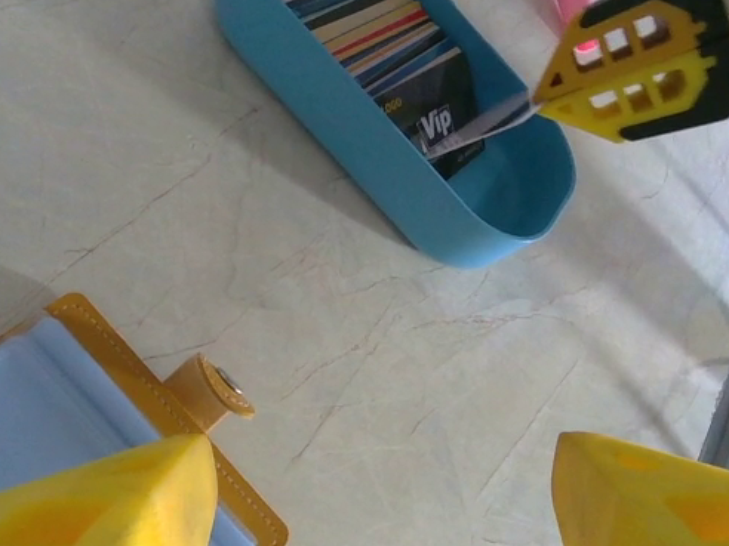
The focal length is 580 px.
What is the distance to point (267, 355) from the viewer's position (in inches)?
8.43

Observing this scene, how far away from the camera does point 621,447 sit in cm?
8.3

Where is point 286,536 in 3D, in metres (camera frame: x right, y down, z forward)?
(-0.025, 0.085, 0.191)

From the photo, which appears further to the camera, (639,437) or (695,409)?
(695,409)

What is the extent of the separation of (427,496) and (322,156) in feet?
0.493

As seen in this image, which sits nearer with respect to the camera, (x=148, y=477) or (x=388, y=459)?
(x=148, y=477)

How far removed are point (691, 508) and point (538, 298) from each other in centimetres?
24.2

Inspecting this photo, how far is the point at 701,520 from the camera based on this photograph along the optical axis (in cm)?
7.0

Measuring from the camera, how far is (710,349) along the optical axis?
1.231ft

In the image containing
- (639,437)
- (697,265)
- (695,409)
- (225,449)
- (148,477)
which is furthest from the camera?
(697,265)

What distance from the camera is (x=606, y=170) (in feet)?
1.285

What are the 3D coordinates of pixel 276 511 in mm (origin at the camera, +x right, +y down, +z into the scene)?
(-29, 79, 196)

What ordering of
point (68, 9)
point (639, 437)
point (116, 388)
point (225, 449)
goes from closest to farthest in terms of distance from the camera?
point (116, 388)
point (225, 449)
point (68, 9)
point (639, 437)

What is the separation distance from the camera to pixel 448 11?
0.948ft

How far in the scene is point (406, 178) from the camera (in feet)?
0.788

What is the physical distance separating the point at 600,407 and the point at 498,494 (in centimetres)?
8.8

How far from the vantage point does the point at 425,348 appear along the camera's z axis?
0.832 feet

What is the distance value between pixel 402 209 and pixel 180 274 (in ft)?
0.321

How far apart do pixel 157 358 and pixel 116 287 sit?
1.08 inches

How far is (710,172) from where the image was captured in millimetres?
483

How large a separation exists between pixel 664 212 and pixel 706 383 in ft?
0.414

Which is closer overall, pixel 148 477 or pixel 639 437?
pixel 148 477

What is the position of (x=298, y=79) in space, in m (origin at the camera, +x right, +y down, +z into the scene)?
(-0.027, -0.081, 0.240)
